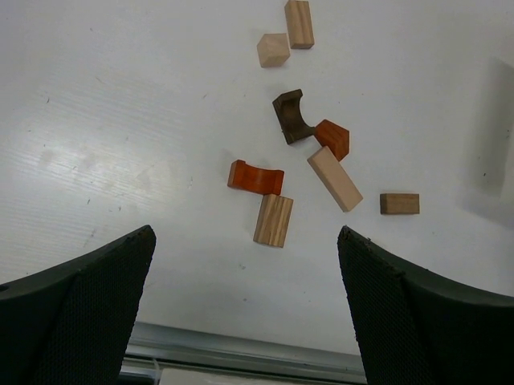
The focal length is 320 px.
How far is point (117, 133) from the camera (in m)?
0.35
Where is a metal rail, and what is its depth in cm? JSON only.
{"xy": [241, 357], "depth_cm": 38.1}
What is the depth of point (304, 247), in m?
0.41
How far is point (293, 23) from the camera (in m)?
0.41
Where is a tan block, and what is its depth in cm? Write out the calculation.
Location: (273, 220)
Opposite edges: (268, 244), (278, 195)
Size in the image = √((278 − 268)² + (244 − 195)²) = 50 px
Physical size ≈ 5.9 cm
Distance from the camera = focal length × physical size ÷ size in the image = 320 × 5.9 ÷ 50 = 37.8 cm
